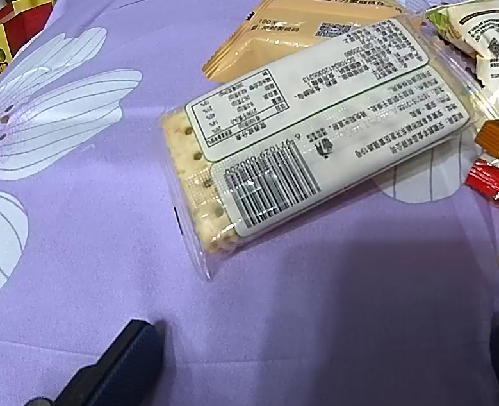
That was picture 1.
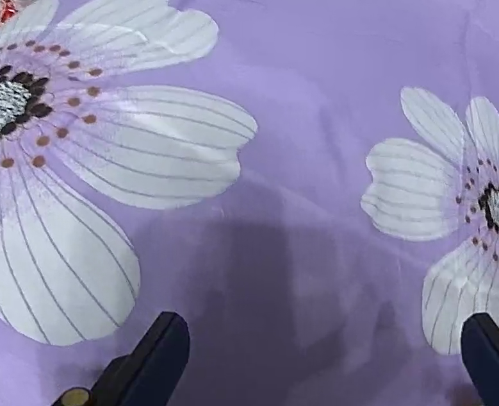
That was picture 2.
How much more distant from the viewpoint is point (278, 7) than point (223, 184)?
3.5 inches
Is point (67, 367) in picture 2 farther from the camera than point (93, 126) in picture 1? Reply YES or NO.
NO
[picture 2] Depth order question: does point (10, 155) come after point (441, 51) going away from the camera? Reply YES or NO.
NO
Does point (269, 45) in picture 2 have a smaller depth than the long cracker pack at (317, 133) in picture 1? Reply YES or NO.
NO
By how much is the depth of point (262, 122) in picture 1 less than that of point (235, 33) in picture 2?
4.5 inches
